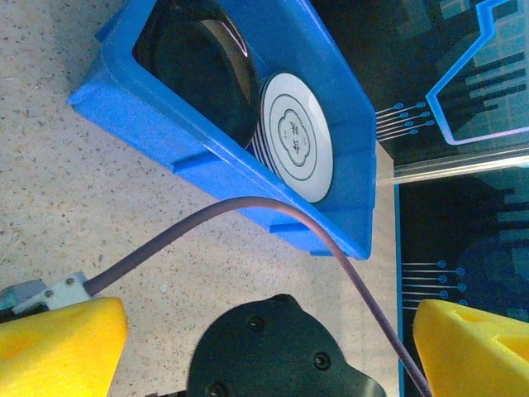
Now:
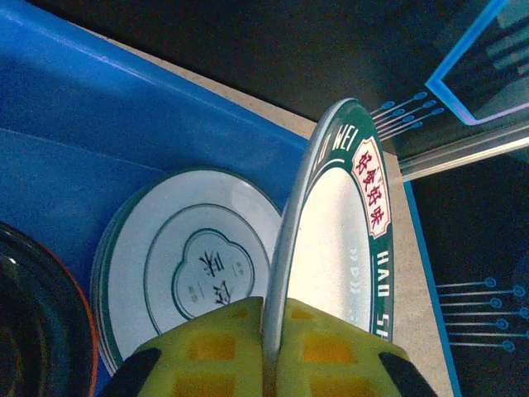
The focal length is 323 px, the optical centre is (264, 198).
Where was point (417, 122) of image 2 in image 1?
[414, 129]
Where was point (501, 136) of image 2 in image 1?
[470, 159]
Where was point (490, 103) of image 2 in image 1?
[465, 128]
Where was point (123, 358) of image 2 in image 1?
[261, 133]
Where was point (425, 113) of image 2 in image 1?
[421, 122]
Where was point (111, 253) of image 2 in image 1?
[264, 88]
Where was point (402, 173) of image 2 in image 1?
[395, 176]
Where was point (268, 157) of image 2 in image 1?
[336, 84]
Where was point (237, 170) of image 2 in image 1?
[314, 91]
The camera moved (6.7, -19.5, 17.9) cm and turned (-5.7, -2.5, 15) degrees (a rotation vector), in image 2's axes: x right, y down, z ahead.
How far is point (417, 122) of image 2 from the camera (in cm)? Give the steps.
Match in image 1: (414, 129)
Lens distortion: small
Without the rotation = (414, 129) rotated by (5.7, 2.5, -15) degrees = (408, 52)
Parallax in y = 52 − 122 = -70 px
Pixels from centre = 52 − 198 = -146 px
Depth = (focal length × move down − pixels from centre × move ahead) / parallax = (323 × (-19.5) − (-146) × 17.9) / (-70) = (-6298.5 − (-2613.4)) / (-70) = -3685.1 / (-70) = 52.6 cm
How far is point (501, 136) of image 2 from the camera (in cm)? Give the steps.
Match in image 1: (470, 159)
Lens distortion: small
Without the rotation = (470, 159) rotated by (5.7, 2.5, -15) degrees = (473, 67)
Parallax in y = 67 − 136 = -69 px
Pixels from centre = 67 − 198 = -131 px
Depth = (focal length × move down − pixels from centre × move ahead) / parallax = (323 × (-19.5) − (-131) × 17.9) / (-69) = (-6298.5 − (-2344.9)) / (-69) = -3953.6 / (-69) = 57.3 cm
